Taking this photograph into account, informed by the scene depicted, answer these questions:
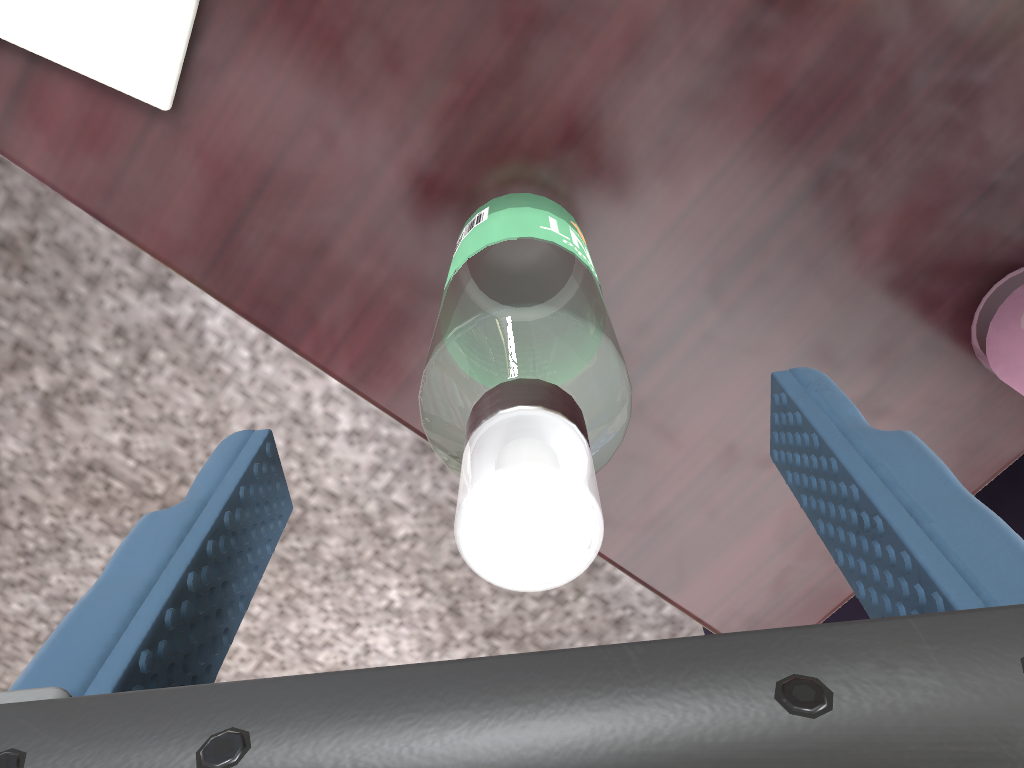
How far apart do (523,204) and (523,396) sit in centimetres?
12.7

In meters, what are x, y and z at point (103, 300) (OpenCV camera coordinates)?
(-0.473, -0.097, 0.909)

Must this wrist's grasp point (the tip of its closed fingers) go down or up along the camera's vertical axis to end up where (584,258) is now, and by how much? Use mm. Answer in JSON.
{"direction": "up", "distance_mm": 49}

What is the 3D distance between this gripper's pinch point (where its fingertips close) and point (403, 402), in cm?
16.3

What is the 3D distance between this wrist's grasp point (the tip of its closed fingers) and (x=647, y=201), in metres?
0.153

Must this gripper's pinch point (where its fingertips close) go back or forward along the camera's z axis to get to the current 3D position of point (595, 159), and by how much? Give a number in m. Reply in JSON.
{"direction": "forward", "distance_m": 0.117}

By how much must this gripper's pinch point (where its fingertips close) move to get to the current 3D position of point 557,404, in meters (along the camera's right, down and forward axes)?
(0.006, -0.008, -0.013)

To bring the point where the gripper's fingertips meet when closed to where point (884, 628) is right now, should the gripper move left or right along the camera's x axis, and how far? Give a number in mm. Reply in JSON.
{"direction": "right", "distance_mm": 32}

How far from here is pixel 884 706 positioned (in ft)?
0.212

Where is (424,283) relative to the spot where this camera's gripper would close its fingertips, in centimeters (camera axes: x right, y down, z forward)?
(-3.6, -5.0, 13.6)

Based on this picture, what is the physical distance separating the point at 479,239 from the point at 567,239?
0.026m

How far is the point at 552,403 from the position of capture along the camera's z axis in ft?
0.491

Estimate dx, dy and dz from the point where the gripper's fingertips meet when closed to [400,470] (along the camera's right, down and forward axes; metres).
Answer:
(-0.144, 0.098, 0.837)

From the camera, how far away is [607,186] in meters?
0.284

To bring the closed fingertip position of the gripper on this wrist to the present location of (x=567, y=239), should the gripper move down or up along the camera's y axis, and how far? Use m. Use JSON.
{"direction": "up", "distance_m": 0.055}

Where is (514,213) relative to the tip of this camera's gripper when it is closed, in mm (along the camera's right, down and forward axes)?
(-2, -66, 85)

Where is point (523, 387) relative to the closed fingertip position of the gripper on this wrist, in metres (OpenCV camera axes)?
(0.000, -0.011, -0.009)

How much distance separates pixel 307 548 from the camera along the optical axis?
1.049 m

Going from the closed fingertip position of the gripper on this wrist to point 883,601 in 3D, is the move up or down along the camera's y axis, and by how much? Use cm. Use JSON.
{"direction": "down", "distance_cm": 1.9}
